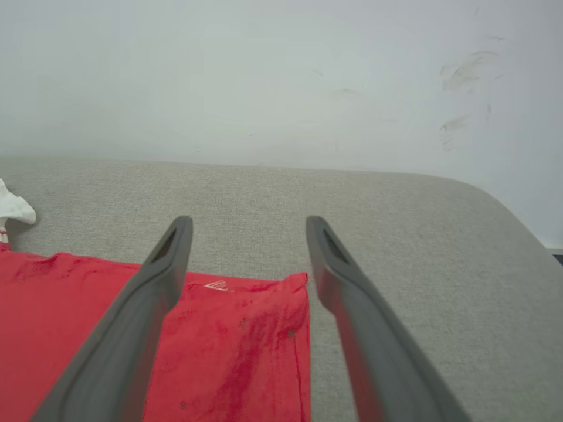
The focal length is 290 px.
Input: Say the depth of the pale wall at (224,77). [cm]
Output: About 48.4 cm.
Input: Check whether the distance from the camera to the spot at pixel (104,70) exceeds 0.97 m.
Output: Nope.
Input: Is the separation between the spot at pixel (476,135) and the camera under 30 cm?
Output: Nope.
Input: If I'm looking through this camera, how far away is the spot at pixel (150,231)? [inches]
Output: About 11.2 in.
